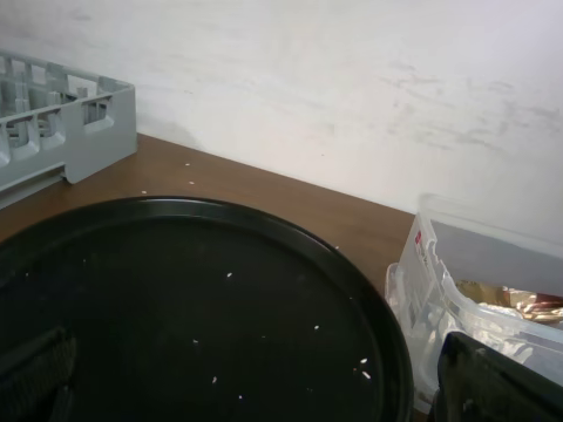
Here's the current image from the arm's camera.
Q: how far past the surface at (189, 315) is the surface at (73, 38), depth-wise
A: 12 in
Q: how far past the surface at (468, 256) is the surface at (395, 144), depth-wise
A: 6 in
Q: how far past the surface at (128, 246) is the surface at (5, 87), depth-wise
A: 8 in
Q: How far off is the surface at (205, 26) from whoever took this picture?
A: 23 in
